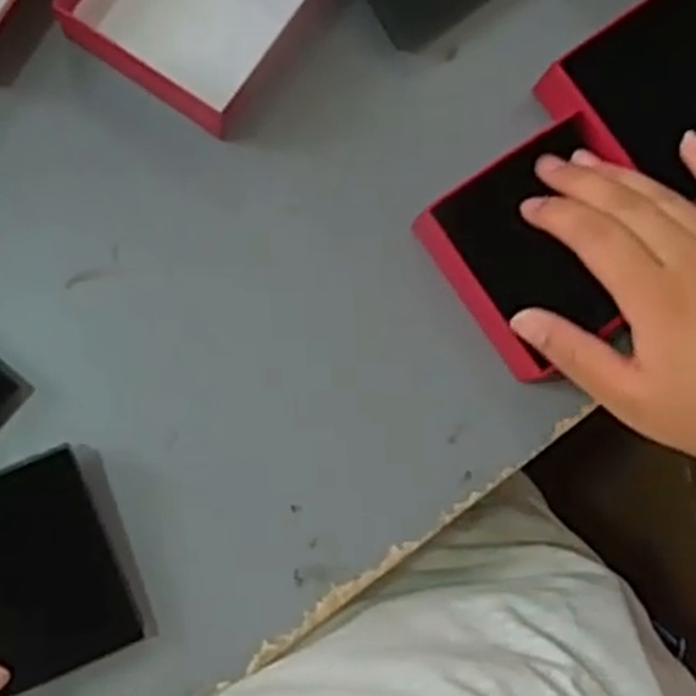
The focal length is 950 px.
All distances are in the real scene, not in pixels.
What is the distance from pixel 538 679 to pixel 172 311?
21.8 cm

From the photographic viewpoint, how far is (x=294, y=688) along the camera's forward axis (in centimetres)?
38.9

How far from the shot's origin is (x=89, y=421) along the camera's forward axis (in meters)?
0.410

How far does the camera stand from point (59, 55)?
0.421 m

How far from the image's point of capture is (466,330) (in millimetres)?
432

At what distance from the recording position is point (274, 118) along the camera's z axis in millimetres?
431

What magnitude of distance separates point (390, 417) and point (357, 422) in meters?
0.015

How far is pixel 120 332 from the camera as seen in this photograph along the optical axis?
418 millimetres

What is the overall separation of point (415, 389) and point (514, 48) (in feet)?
0.553

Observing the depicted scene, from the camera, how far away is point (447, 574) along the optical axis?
17.98 inches

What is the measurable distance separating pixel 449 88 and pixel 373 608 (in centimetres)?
24.1

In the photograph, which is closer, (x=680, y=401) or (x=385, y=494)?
(x=680, y=401)

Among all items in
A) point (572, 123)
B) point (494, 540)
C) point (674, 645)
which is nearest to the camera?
point (572, 123)

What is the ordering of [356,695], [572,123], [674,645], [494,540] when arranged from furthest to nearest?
[674,645], [494,540], [572,123], [356,695]

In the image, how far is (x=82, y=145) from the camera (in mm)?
421

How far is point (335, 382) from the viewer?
1.410ft

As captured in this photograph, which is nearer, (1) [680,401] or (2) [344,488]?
(1) [680,401]

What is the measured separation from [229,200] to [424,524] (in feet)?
0.554

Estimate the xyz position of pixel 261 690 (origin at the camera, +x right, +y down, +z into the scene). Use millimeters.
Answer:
(-35, 138, 392)

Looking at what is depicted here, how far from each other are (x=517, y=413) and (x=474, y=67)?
0.163m

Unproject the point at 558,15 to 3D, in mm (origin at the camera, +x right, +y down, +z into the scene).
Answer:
(99, -158, 448)

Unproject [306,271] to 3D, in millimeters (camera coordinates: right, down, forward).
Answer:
(-19, -35, 433)

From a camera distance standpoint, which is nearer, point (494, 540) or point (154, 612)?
point (154, 612)
